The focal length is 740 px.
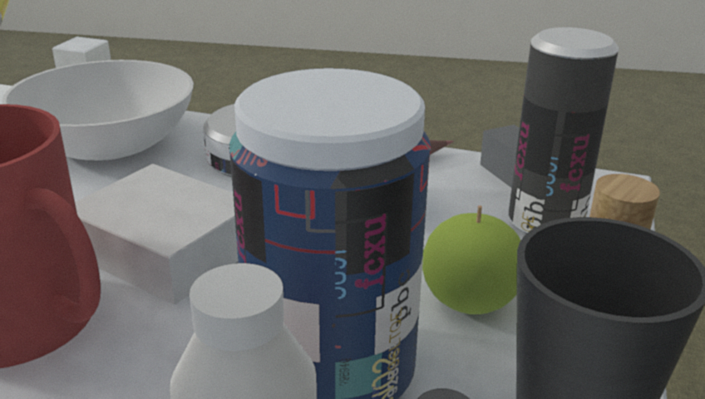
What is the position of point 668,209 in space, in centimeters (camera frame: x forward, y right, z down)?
(203.9, 87.3, 2.6)

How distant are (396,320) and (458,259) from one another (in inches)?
3.14

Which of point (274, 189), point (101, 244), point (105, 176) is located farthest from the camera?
point (105, 176)

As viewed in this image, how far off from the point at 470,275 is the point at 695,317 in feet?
0.46

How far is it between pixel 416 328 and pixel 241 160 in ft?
0.41

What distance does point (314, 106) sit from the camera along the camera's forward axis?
12.18 inches

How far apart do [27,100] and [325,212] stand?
431 mm

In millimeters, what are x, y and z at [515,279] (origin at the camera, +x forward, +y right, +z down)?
(408, 90, 44)

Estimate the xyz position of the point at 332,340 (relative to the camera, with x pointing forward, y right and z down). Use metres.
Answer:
(0.326, -0.009, 0.062)

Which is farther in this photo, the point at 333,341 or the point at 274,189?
the point at 333,341

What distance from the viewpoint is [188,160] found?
1.986 feet

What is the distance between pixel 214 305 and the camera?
0.23m

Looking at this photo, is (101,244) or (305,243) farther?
(101,244)

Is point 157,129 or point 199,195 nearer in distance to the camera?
point 199,195

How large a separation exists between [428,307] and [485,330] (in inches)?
1.43

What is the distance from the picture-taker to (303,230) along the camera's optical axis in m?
0.30

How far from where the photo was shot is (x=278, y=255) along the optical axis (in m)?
0.31

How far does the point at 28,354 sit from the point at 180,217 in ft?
0.39

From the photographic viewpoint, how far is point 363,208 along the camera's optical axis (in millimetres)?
296

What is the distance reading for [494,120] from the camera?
8.431 ft

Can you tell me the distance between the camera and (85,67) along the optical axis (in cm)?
66.4

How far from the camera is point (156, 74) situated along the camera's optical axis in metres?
0.67

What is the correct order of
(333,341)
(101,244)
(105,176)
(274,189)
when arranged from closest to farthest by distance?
(274,189) → (333,341) → (101,244) → (105,176)
